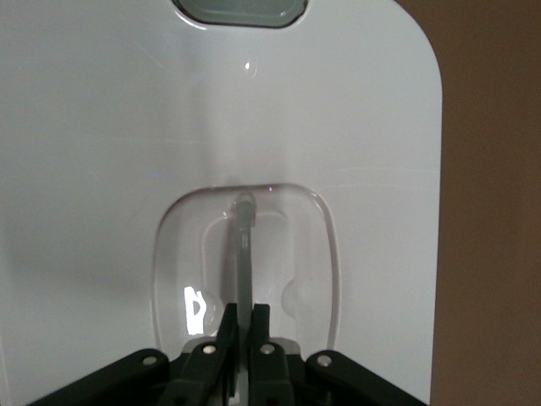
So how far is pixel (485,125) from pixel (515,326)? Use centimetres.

25.0

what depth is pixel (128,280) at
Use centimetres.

17.4

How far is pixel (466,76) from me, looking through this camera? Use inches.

14.1

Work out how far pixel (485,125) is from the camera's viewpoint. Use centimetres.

37.1

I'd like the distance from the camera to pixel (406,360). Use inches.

8.5

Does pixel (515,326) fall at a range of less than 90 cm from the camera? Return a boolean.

True

